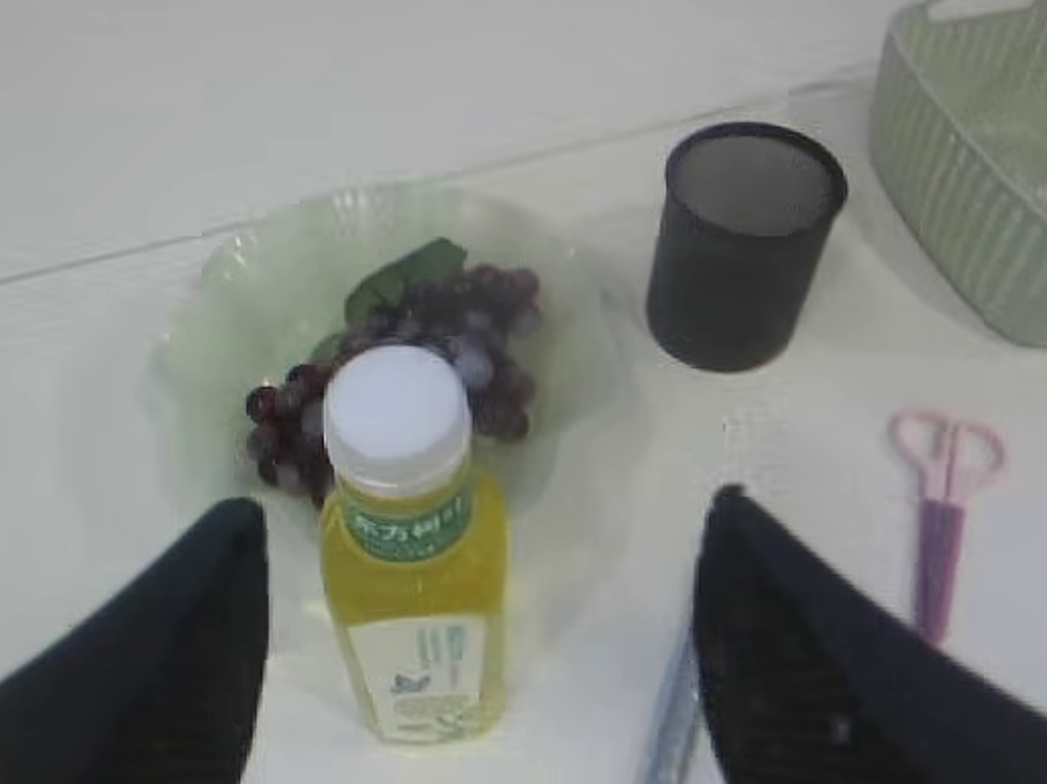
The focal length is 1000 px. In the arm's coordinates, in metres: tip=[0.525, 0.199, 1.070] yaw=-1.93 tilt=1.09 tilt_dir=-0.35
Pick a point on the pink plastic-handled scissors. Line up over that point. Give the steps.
Pink plastic-handled scissors: pixel (958, 457)
Going straight down, the gripper lands: below the image
Gap right in the image ≈ 0.229 m
Gap up in the image ≈ 0.212 m
Image right, in the arm's axes = (cos(yaw), sin(yaw)) = (cos(-1.93), sin(-1.93)) = (-0.352, -0.936)
Image up, in the arm's axes = (-sin(yaw), cos(yaw)) = (0.936, -0.352)
Move = gap right · image right + gap up · image up = 0.229 · (-0.352, -0.936) + 0.212 · (0.936, -0.352) = (0.118, -0.289) m
New position = tip + move = (0.525, 0.199) + (0.118, -0.289) = (0.643, -0.090) m
Distance to move = √(0.118² + (-0.289)²) = 0.312 m
Lined up already (within 0.02 m)? 0.312 ≥ 0.02, so no
